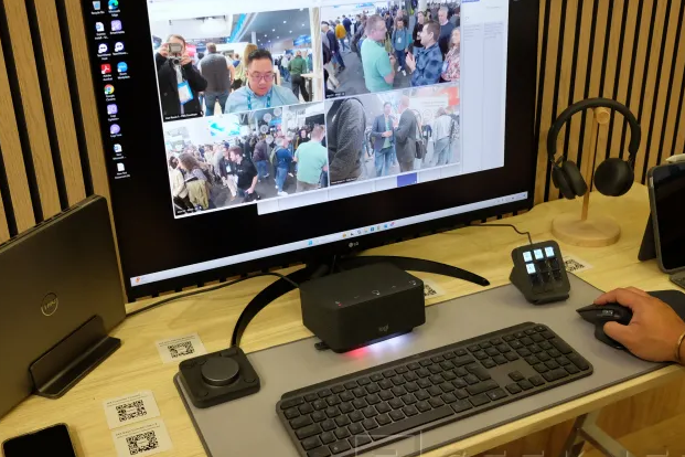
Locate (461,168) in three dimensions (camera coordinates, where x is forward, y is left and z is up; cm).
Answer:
(143, -24, 12)

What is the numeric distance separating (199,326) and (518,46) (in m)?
0.81

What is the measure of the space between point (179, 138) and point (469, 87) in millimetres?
565

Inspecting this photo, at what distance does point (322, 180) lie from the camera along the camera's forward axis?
1.30 metres

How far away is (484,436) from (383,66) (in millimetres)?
649

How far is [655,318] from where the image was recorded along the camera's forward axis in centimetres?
119

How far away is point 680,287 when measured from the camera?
1401mm

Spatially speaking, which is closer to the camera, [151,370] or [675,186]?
[151,370]

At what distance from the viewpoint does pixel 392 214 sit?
140cm

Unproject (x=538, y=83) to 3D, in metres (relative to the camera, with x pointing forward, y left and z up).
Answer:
(1.74, -0.48, 0.35)

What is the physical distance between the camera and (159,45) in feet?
3.64

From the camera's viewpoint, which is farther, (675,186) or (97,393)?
(675,186)

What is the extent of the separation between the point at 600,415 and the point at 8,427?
1.77 m

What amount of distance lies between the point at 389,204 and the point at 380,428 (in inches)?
19.5

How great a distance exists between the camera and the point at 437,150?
1.39 m

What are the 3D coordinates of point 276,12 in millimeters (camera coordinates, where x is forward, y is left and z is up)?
(1171, 108, 352)

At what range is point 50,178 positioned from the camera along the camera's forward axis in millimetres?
1345

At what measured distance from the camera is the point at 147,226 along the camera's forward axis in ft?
3.94

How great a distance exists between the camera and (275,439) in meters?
1.02

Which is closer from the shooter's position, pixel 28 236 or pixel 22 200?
pixel 28 236

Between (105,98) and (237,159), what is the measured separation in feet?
0.77
